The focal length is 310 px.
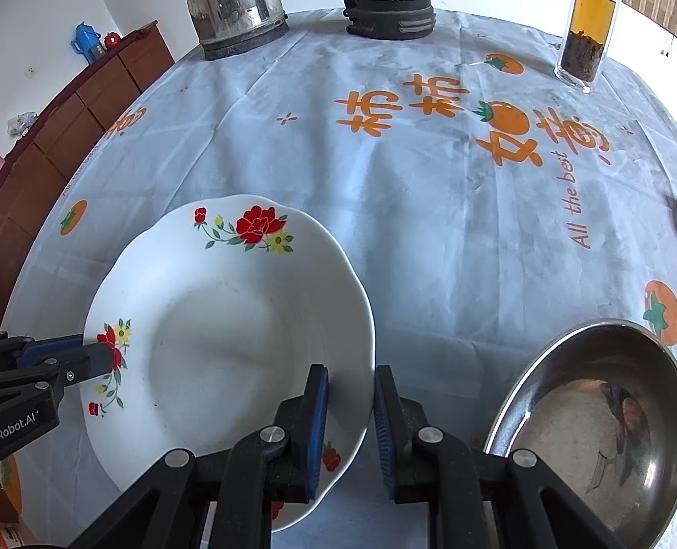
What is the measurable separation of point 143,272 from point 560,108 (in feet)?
1.362

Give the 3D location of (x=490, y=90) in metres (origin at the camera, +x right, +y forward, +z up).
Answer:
(0.161, 0.265, 0.202)

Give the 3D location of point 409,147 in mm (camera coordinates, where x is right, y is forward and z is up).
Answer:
(56, 232, 103)

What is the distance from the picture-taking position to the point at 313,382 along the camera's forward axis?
10.2 centimetres

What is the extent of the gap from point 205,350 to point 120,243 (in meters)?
0.172

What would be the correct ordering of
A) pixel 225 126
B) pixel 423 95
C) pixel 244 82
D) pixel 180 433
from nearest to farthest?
1. pixel 180 433
2. pixel 423 95
3. pixel 225 126
4. pixel 244 82

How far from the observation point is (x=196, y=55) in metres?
0.460

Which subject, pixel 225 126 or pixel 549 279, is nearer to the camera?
pixel 549 279

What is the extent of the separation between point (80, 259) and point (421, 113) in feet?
1.209

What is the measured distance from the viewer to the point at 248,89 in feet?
1.063

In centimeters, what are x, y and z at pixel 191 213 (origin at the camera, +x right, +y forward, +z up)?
(-8.4, 16.2, 3.6)

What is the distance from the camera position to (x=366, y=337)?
0.382 feet

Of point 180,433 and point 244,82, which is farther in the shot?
point 244,82

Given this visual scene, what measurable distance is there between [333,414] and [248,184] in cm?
19.1

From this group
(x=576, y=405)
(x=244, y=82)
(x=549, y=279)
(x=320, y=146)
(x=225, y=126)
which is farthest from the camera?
(x=244, y=82)

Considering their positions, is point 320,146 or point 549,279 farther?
point 320,146

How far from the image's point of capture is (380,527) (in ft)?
0.393

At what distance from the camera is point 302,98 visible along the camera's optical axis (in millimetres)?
289

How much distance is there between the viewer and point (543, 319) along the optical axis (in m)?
0.157

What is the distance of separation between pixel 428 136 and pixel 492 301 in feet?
0.489

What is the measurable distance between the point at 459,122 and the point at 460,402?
23.0 centimetres

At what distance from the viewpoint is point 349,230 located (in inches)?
7.97

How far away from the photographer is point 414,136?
0.781 feet
